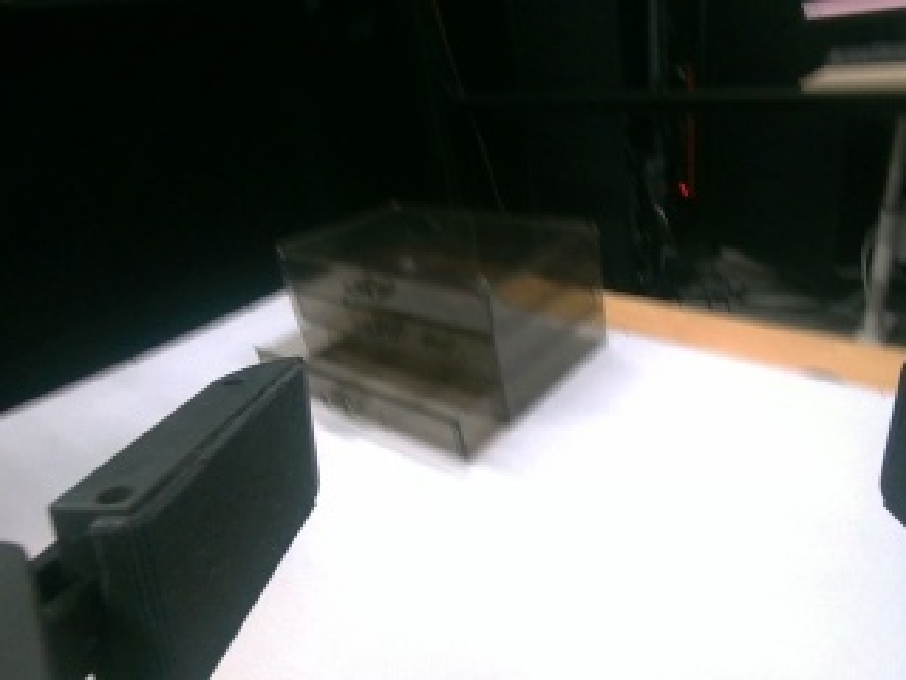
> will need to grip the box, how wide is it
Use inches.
Approx. 10.3 in
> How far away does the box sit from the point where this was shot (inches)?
Approx. 16.5 in
